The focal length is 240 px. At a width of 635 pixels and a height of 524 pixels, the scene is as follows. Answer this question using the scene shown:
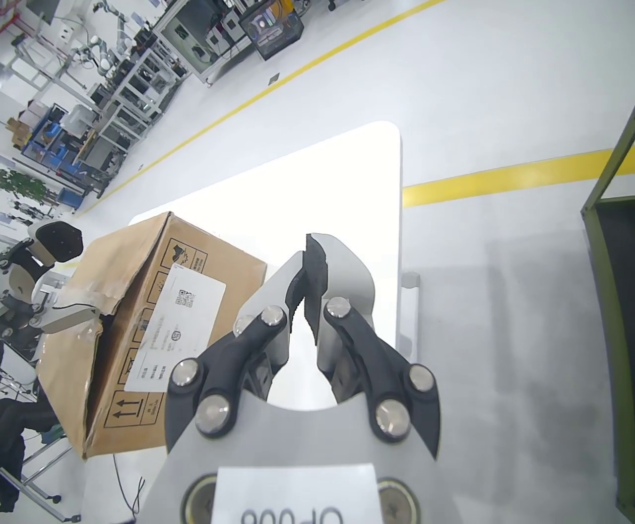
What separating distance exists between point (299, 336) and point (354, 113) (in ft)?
4.635

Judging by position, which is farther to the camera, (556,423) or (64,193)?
(64,193)

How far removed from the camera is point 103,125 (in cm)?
408.0

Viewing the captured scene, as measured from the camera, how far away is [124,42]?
12.355ft

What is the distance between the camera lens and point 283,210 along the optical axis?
403 mm

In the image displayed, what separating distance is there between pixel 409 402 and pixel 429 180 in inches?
40.95

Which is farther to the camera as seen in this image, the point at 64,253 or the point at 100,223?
the point at 100,223

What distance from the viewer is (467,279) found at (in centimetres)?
74.0

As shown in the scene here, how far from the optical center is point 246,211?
465 millimetres

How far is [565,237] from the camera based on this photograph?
0.633 metres

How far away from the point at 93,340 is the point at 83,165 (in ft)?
19.957

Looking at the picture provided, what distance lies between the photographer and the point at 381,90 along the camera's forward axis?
130.4 cm

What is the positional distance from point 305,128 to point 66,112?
19.070 feet

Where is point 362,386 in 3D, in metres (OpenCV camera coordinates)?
(0.015, 0.039, 0.068)

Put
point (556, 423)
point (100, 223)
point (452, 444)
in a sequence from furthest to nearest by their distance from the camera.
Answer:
point (100, 223)
point (452, 444)
point (556, 423)

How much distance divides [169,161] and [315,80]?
6.807ft

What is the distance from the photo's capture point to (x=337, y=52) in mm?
1717

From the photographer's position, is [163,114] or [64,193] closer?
[163,114]

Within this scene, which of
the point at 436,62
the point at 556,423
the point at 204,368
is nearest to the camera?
the point at 204,368

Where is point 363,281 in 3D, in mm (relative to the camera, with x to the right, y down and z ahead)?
(22, 12, 98)

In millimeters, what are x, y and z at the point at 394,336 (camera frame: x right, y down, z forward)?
(83, 83, 233)

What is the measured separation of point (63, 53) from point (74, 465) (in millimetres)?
6170

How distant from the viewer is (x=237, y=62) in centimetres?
290.0
